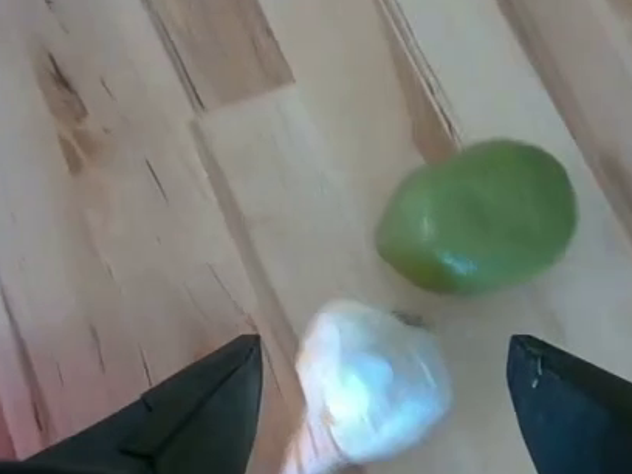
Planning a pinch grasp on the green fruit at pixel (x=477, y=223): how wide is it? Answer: Best guess: 0.039 meters.
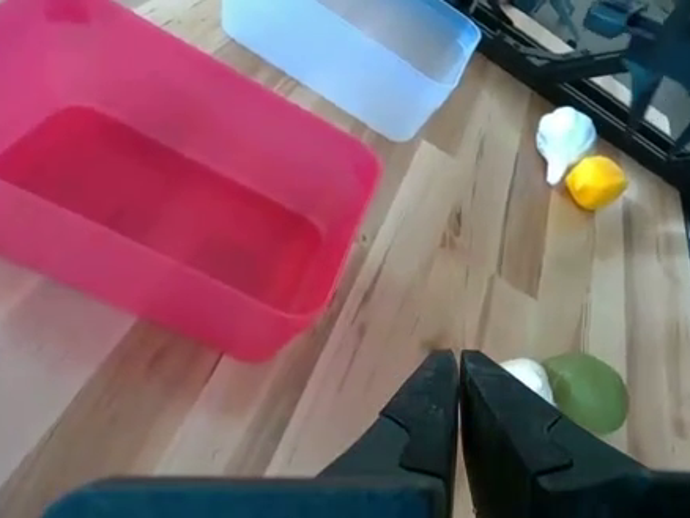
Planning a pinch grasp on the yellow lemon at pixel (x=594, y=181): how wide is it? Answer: Best guess: 0.050 meters.
